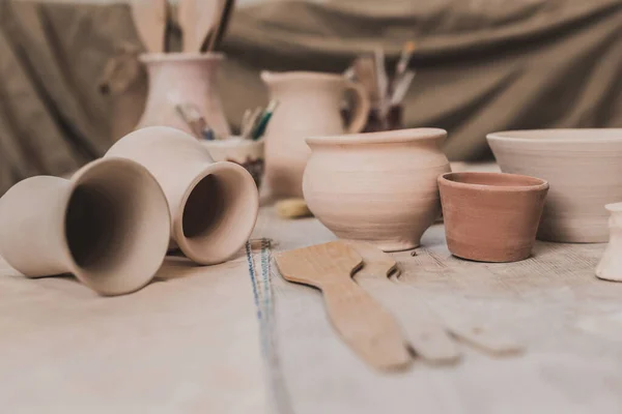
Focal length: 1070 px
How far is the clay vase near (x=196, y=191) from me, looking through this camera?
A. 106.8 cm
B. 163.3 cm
A

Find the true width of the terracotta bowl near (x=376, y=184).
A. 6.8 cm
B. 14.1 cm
B

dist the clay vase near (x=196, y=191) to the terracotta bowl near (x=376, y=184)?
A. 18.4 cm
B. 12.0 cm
A

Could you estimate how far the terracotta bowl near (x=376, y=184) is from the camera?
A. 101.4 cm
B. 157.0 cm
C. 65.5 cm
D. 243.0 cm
A

